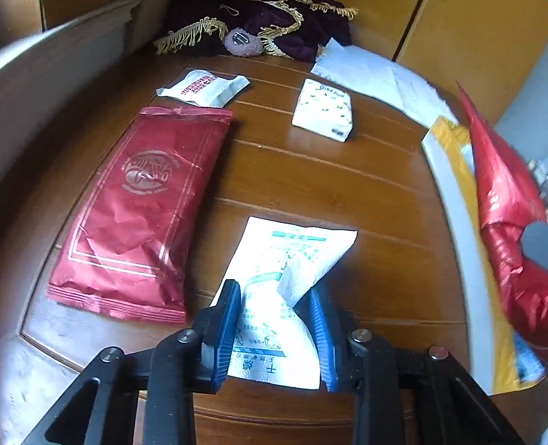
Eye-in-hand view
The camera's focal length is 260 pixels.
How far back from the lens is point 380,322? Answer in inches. 6 in.
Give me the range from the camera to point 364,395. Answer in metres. 0.05 m.
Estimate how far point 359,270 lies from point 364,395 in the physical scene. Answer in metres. 0.11 m.
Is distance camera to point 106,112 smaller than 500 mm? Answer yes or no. Yes.
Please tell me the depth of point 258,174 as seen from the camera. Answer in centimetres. 19 cm.
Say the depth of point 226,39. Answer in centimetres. 29 cm.
